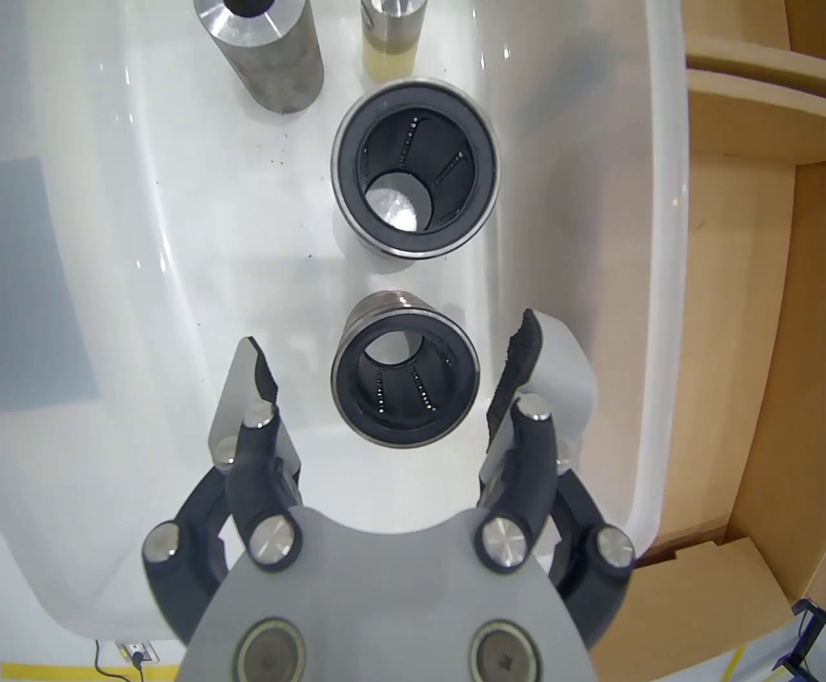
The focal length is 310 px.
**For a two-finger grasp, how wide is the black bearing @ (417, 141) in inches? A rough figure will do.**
2

